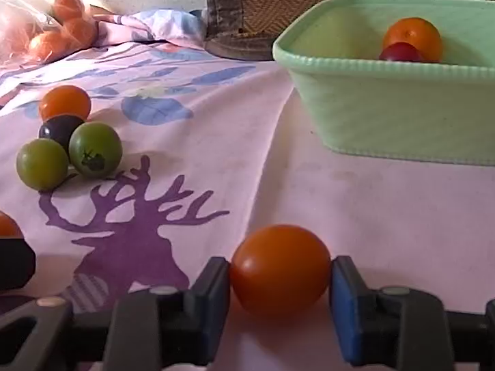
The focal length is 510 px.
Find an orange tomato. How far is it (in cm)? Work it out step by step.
Pixel: (279, 272)
Edge pixels: (279, 225), (279, 316)
Size in pixels = 316 − 225 = 91 px
Real size ≈ 2.7 cm
Depth = focal length × real size ÷ size in pixels = 510 × 2.7 ÷ 91 = 15.1 cm
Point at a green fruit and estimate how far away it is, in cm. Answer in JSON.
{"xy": [40, 162], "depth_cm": 23.7}
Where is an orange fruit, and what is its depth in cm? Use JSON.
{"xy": [416, 32], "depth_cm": 32.6}
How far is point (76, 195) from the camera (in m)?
0.24
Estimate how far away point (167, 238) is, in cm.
20.6
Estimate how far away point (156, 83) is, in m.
0.38
